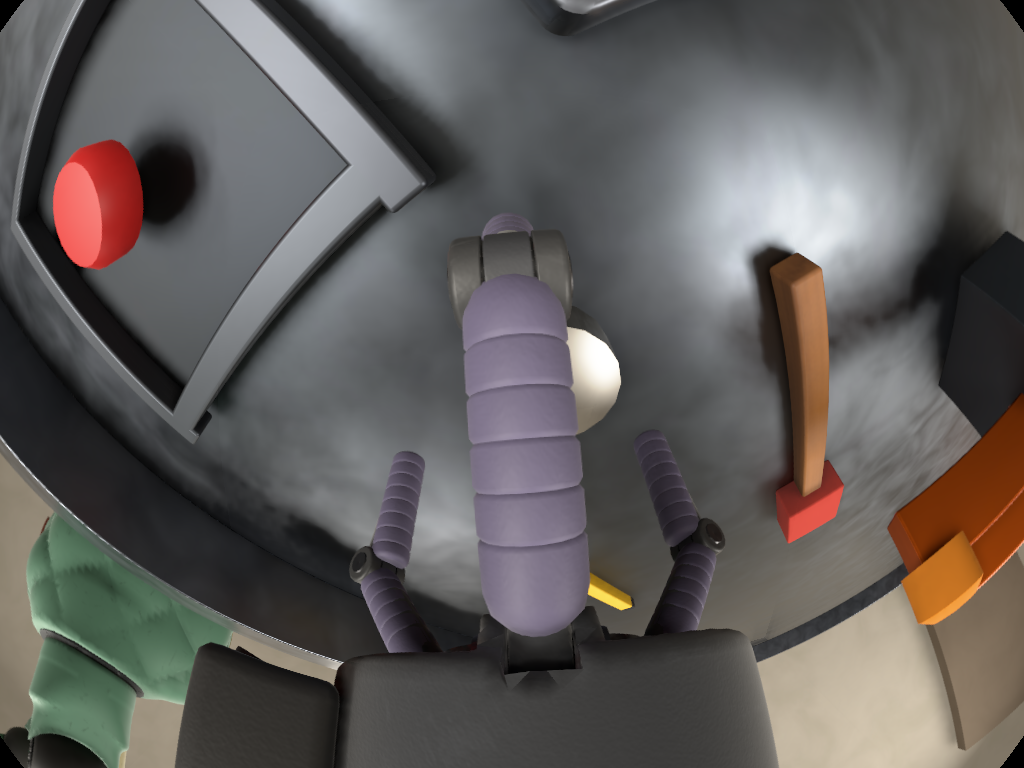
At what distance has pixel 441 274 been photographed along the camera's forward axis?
5.03 inches

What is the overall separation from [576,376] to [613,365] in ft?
0.048

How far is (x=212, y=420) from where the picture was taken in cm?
17.1

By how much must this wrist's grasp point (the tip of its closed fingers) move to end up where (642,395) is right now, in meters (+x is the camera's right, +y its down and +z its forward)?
(0.056, 0.001, 0.033)

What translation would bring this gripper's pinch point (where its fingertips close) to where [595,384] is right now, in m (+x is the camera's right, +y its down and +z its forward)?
(0.026, -0.004, 0.000)

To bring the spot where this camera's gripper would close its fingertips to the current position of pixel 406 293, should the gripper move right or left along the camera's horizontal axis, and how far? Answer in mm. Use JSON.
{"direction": "left", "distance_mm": 43}

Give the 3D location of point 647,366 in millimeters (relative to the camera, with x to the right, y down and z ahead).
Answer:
(59, -8, 156)

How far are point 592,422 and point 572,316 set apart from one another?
4.5cm

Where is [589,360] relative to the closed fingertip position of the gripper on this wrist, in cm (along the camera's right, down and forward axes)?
(2.3, -1.3, -0.5)

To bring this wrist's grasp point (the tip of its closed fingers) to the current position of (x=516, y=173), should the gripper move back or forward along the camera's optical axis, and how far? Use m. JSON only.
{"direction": "back", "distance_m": 0.026}

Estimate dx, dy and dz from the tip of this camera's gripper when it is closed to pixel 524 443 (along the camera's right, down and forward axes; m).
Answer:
(-0.003, 0.002, -0.093)

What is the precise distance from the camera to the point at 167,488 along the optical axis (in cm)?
21.4

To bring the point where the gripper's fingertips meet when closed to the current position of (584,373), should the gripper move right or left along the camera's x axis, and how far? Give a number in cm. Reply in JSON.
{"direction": "right", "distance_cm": 2.1}

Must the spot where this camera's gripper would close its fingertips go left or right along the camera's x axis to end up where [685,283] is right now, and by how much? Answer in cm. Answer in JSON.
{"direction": "right", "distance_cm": 6.3}

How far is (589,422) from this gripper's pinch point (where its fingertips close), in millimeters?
33

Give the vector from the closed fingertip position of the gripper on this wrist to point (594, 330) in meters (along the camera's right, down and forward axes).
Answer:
(0.025, -0.023, -0.003)

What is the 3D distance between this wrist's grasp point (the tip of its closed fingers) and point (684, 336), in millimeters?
74

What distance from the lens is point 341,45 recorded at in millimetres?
74

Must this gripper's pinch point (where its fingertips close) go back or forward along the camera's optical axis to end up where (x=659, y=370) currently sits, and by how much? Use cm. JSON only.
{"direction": "forward", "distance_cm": 2.4}
